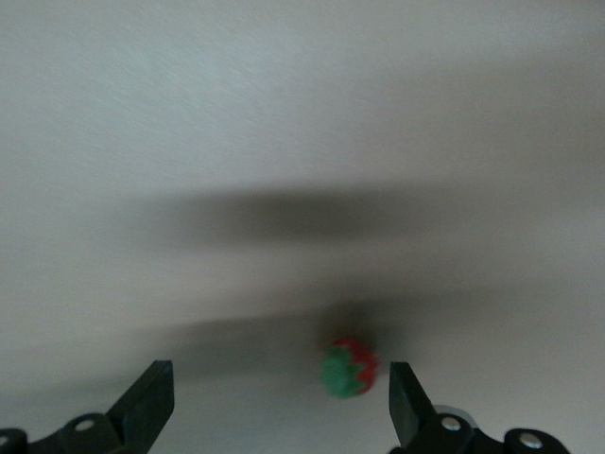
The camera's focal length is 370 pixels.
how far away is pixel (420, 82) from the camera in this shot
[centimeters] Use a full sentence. Looking through the camera, pixel (420, 82) is about 19.0 cm away.
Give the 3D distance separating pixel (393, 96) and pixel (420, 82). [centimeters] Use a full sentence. The straight-line distance between pixel (393, 96) and pixel (420, 82) is 1.6 cm.
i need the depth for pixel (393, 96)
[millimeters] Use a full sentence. Seen from the camera, pixel (393, 96) lies at a depth of 189 mm.
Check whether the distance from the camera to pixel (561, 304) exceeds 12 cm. Yep
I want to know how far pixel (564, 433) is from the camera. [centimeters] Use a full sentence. Seen from the camera, pixel (564, 433) lies at a depth of 25.4 cm.
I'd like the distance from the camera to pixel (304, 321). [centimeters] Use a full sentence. Pixel (304, 321) sits 20.9 cm from the camera.
